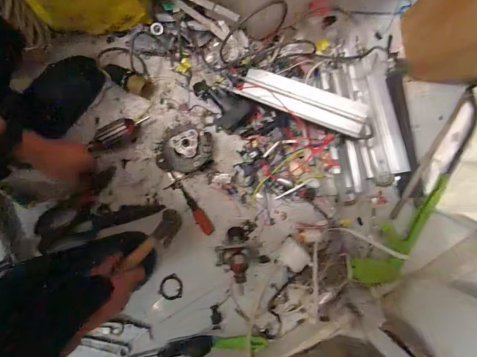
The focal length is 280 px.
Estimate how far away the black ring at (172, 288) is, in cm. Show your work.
Edges: (172, 273), (172, 300)
Real size ≈ 5.6 cm
Size in pixels = 300 - 273 = 27 px
Distance from the camera = focal length * real size / size in pixels = 280 * 5.6 / 27 = 58.1 cm
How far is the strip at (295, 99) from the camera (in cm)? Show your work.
Edges: (242, 78), (369, 126)
Real size ≈ 28.1 cm
Size in pixels = sqrt((369 - 242)^2 + (126 - 78)^2) = 136 px
Distance from the camera = focal length * real size / size in pixels = 280 * 28.1 / 136 = 57.9 cm
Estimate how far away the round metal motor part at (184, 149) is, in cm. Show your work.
Edges: (156, 151), (214, 150)
Real size ≈ 12.2 cm
Size in pixels = sqrt((214 - 156)^2 + (151 - 150)^2) = 58 px
Distance from the camera = focal length * real size / size in pixels = 280 * 12.2 / 58 = 58.9 cm
